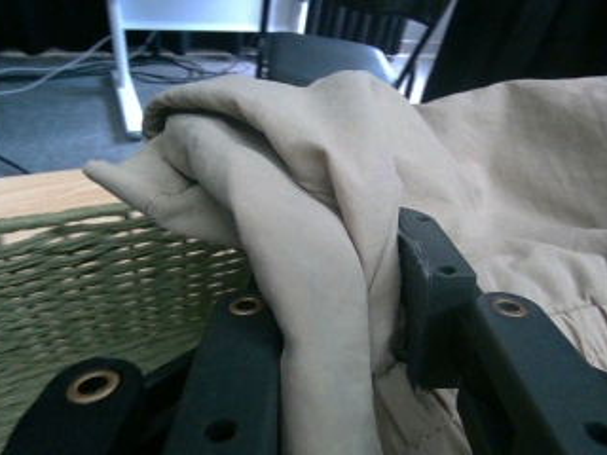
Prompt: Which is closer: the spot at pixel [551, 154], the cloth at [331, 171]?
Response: The cloth at [331, 171].

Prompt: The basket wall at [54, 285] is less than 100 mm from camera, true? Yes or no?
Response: No.

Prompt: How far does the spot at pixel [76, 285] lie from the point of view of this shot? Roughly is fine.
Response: ~220 mm.

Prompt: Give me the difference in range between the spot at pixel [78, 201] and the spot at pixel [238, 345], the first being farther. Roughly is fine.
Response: ~305 mm.

